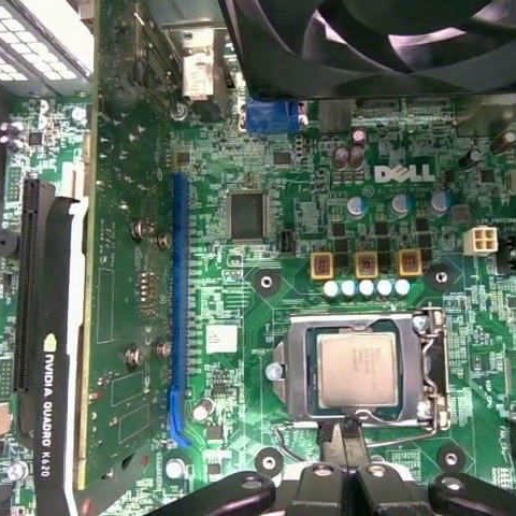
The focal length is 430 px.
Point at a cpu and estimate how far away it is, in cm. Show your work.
Pixel: (356, 369)
Edge pixels: (318, 369), (397, 369)
Span in pixels = 397 − 318 = 79 px
Real span ≈ 3.2 cm
Distance from the camera = focal length × real span / span in pixels = 430 × 3.2 / 79 = 17.4 cm
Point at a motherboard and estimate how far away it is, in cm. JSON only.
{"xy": [291, 184], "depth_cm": 19.0}
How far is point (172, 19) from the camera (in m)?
0.15
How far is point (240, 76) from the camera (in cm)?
18.1
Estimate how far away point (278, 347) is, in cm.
18.2
